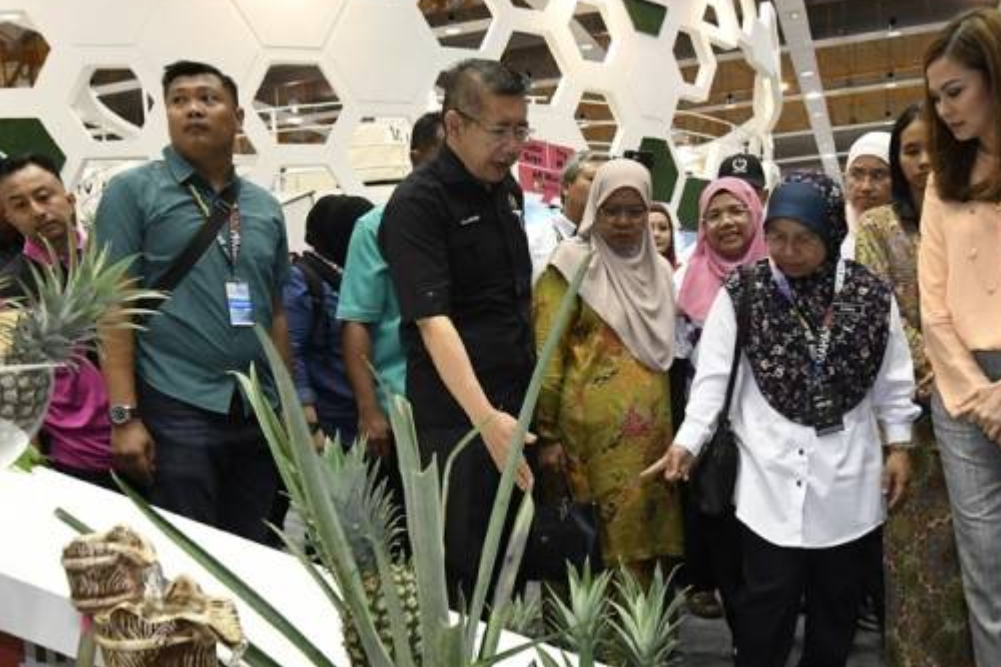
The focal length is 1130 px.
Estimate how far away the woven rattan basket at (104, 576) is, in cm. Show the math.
Opposite edges: (67, 586), (154, 550)
Actual size ~ 6.1 cm
Size in the image = sqrt((154 - 67)**2 + (586 - 550)**2) = 94 px
Depth = focal length * actual size / size in the image = 1130 * 6.1 / 94 = 73.3 cm
